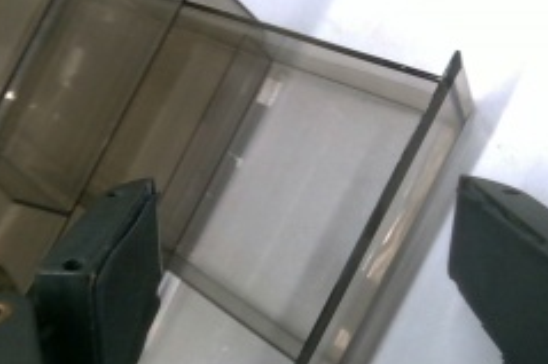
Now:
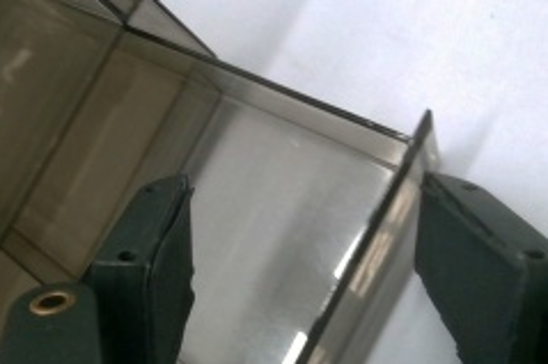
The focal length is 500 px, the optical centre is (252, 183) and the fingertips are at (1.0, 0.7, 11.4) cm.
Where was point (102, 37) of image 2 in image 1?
[162, 17]
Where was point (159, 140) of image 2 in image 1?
[213, 111]
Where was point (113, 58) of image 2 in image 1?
[169, 39]
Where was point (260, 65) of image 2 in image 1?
[307, 30]
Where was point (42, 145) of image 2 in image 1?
[106, 126]
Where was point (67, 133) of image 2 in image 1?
[125, 116]
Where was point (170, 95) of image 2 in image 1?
[221, 70]
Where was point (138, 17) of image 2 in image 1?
out of view
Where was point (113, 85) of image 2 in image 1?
[168, 70]
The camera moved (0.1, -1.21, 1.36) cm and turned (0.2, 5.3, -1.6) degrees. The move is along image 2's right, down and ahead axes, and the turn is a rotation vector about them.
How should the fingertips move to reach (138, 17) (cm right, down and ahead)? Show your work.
Same point in image 1: out of view, so can't triangulate
Estimated depth: about 12.6 cm
Right of the camera = (x - centre x) * depth / focal length = (138 - 252) * 12.6 / 500 = -2.9 cm
Down from the camera = (y - centre y) * depth / focal length = (17 - 183) * 12.6 / 500 = -4.2 cm
Offset = (right, down, depth) - fingertips = (-2.9, -4.2, 12.6) - (1.0, 0.7, 11.4) = (-3.9, -4.9, 1.2) cm
Is that point where the fingertips would close? no
